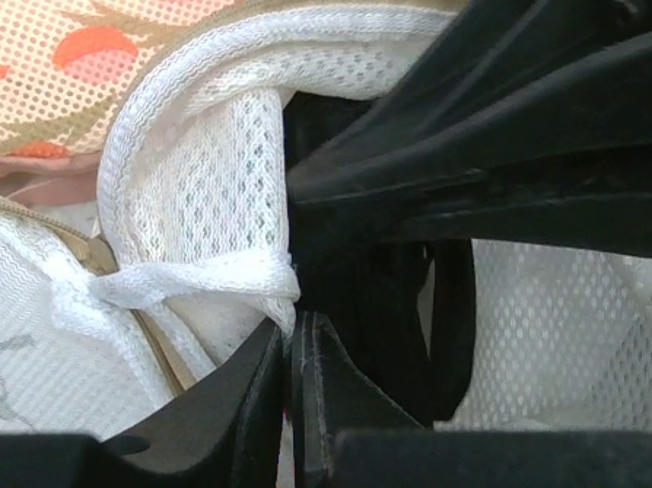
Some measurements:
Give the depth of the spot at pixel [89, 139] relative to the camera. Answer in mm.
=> 234 mm.
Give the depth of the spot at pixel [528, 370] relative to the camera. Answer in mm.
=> 182 mm.
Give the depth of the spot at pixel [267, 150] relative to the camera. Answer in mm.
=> 139 mm.
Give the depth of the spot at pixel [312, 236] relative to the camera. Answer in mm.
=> 144 mm.
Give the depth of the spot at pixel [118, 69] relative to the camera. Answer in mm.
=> 235 mm.
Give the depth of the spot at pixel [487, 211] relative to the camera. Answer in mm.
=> 124 mm.
